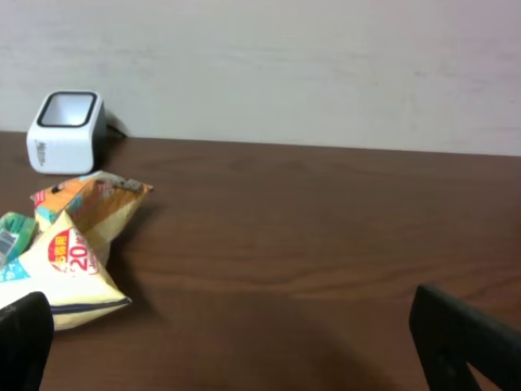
Q: Report fingertip-to-teal packet seen at (7, 240) range. Answer in cm. A rough figure will do. Number only.
A: 27
Q: Report fingertip-to-snack bag seen at (58, 269) range. Answer in cm. A rough figure will do. Number only.
A: 17
